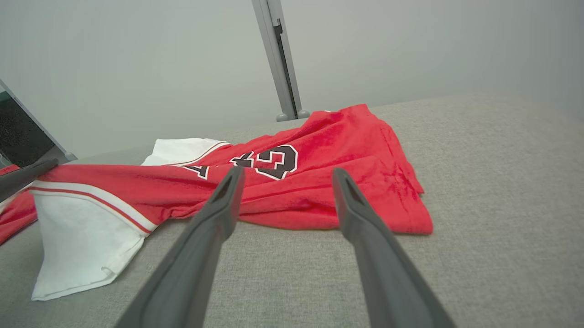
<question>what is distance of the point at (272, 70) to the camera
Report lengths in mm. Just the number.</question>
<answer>633</answer>
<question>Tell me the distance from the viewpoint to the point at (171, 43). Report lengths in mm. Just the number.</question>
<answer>611</answer>
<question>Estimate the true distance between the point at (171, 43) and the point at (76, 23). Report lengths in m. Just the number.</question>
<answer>0.286</answer>
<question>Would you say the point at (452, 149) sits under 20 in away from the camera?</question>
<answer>Yep.</answer>
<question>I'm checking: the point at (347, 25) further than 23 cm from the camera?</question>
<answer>Yep.</answer>
